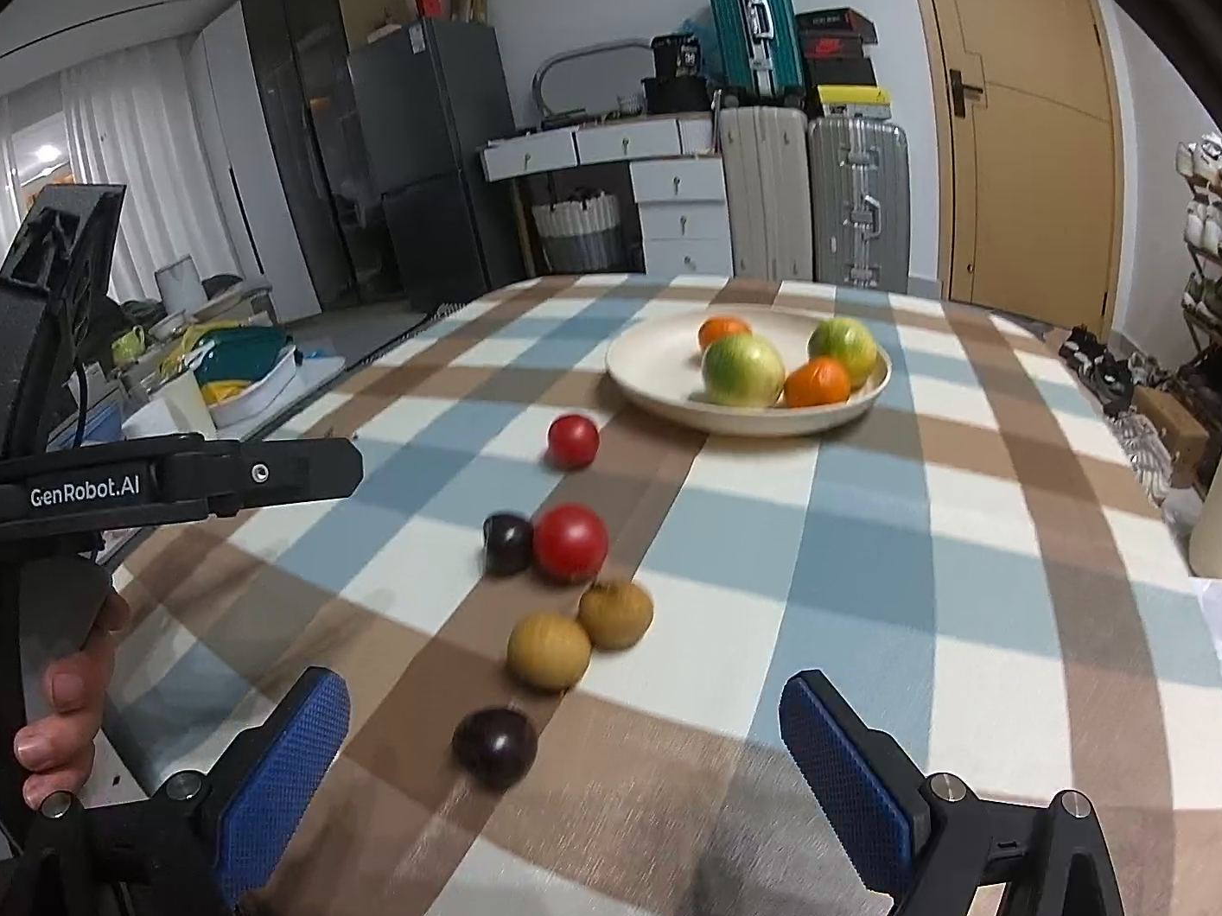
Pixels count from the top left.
- With y growing downward, would a filter keeping objects whose y is smaller than the y of the red tomato at (569, 532) keep the orange at (819, 384)?
A. no B. yes
- B
- If you sort the red tomato at (569, 532) and the orange at (819, 384) by negative x ascending, which is at index 0, the red tomato at (569, 532) or the orange at (819, 384)?
A. the red tomato B. the orange
- B
- Would tapping the orange at (819, 384) from the right move it closer to the middle of the image?
A. yes B. no
- A
